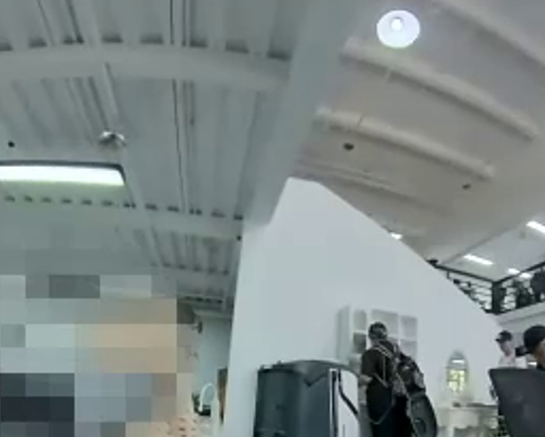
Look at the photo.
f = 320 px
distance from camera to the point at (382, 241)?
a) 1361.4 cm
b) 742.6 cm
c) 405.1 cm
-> c
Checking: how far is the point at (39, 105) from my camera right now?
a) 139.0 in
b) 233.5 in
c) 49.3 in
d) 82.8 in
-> d
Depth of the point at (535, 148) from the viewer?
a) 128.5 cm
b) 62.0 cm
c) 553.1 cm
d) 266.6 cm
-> c
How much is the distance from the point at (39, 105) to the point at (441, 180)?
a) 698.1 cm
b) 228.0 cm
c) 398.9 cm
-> a
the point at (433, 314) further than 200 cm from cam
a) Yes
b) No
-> a
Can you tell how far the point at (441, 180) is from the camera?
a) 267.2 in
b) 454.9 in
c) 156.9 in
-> a
